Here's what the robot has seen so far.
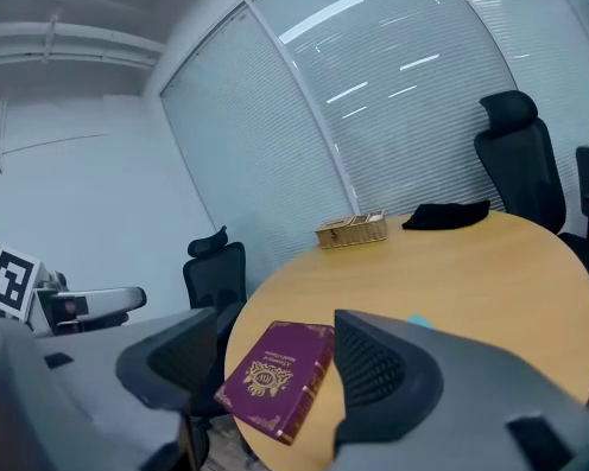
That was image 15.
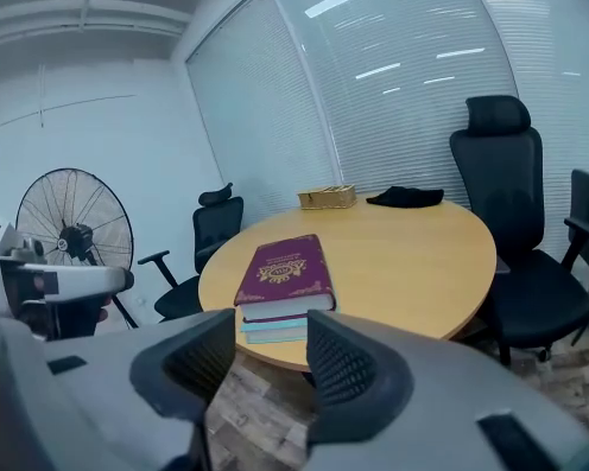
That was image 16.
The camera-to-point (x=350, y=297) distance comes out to 33.2 cm.
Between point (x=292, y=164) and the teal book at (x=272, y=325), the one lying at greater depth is point (x=292, y=164).
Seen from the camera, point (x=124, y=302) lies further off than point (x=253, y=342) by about 78.3 cm.
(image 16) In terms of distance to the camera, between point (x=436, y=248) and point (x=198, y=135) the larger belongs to point (x=198, y=135).
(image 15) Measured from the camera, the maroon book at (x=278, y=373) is 27.7 cm away.
